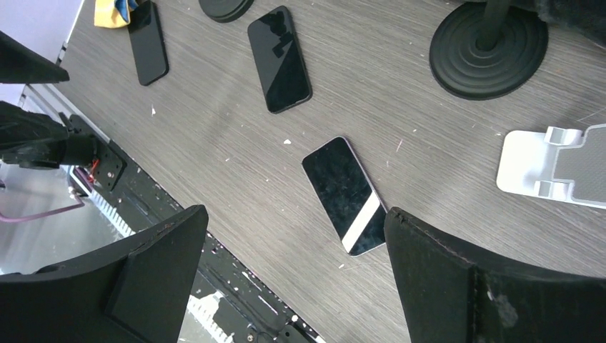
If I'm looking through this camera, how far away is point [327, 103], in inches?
16.5 in

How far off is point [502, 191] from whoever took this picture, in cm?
33.3 cm

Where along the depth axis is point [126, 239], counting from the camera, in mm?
100 mm

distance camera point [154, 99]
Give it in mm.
559 mm

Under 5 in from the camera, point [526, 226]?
No

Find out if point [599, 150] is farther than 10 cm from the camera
Yes

